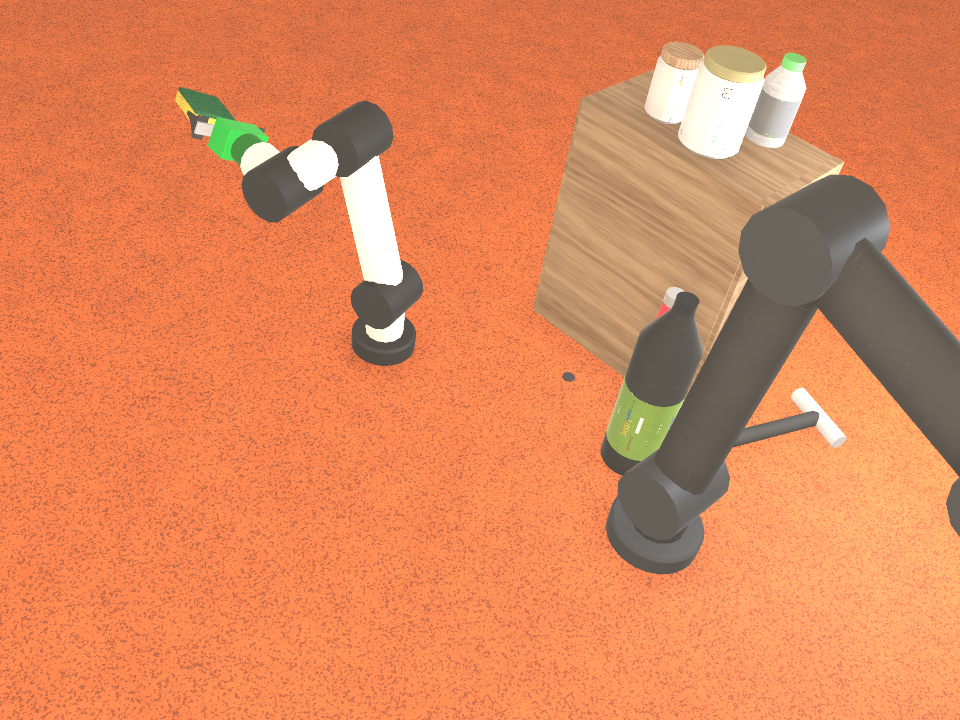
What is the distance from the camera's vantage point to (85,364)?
4.543 feet

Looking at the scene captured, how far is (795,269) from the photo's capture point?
881mm

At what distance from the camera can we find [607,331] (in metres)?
1.504

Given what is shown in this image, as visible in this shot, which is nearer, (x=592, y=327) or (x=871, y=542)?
(x=871, y=542)

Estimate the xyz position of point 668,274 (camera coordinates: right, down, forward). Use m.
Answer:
(0.277, -0.126, 1.360)

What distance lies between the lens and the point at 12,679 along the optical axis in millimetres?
1033

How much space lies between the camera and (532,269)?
1.698 metres

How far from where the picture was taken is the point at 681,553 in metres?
1.237

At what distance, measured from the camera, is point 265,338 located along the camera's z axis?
147.6 centimetres

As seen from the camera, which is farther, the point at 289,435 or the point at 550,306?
the point at 550,306

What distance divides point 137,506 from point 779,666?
85.6 centimetres

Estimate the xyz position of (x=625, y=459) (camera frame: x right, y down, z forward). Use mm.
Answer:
(212, 145, 1345)

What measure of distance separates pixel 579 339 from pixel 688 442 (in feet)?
1.568

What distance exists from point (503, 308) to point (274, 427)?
0.469 meters

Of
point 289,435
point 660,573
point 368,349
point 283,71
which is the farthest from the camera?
point 283,71

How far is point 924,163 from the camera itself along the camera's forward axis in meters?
2.198

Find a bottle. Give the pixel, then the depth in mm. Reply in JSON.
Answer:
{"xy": [778, 103], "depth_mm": 1267}

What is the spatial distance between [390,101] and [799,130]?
987mm
